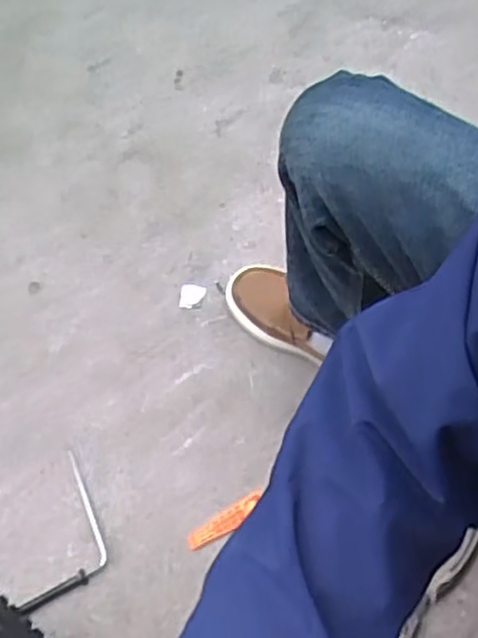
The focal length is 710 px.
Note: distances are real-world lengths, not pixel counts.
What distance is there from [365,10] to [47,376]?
2.533 feet

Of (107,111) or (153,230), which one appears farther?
(107,111)

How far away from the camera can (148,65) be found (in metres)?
1.21

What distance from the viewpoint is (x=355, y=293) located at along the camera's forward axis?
0.68 m

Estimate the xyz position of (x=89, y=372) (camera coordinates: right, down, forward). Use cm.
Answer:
(-20.9, 7.3, 103.5)

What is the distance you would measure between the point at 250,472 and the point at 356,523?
56.6 cm

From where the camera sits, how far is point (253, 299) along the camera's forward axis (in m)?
0.95

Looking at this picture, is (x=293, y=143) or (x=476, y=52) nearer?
(x=293, y=143)

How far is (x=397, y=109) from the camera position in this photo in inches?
19.80

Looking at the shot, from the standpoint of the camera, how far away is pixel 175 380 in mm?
1012

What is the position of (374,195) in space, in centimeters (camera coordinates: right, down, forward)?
(9.8, -8.9, 50.5)

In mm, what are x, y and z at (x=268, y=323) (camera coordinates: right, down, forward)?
(39, 6, 934)

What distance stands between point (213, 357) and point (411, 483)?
0.64 m

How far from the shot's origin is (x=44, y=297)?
1.09 m

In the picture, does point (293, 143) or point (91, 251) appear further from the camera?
point (91, 251)

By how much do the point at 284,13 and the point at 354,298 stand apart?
26.80 inches

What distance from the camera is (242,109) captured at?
45.10 inches

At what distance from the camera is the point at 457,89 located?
1.07 metres

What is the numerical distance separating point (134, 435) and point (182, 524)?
5.27 inches

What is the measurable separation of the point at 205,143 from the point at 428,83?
36.7 cm

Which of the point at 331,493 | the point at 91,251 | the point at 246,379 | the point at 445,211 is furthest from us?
the point at 91,251

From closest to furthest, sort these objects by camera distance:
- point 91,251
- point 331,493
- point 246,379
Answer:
1. point 331,493
2. point 246,379
3. point 91,251

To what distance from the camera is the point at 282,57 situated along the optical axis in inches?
45.23
